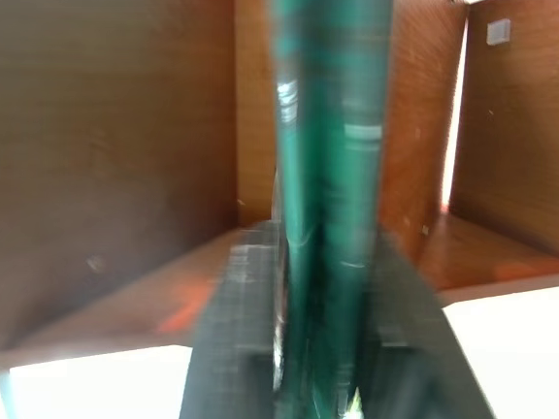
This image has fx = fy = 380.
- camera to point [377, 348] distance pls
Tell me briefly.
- The z-distance from the camera to point [377, 348] is 61 mm.
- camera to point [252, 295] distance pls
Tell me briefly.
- The z-distance from the camera to point [252, 295] is 66 mm.
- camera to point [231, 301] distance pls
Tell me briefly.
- The z-distance from the camera to point [231, 301] is 65 mm.
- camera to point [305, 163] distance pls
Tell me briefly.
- The z-distance from the camera to point [305, 163] is 62 mm.
